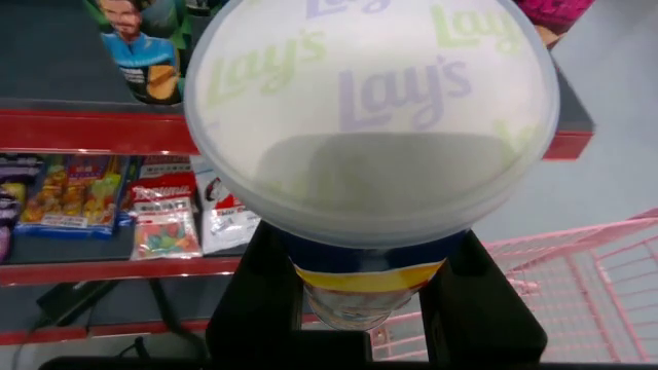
d(the point at 143,199, the point at 111,267) (cm): 13.8
camera range to the point at 108,329 (cm): 94.3
range to the point at 143,199 (cm): 67.2
